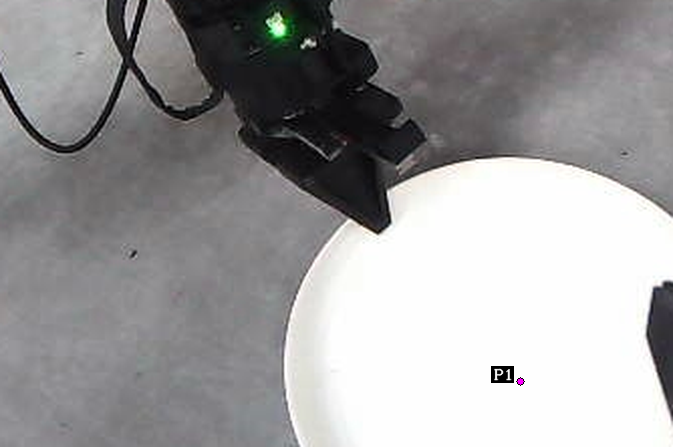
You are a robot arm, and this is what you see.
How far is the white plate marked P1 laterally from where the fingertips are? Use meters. 0.096 to the right
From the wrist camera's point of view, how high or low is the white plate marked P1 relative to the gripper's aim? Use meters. 0.208 down
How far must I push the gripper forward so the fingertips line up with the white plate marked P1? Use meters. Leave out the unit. 0.245
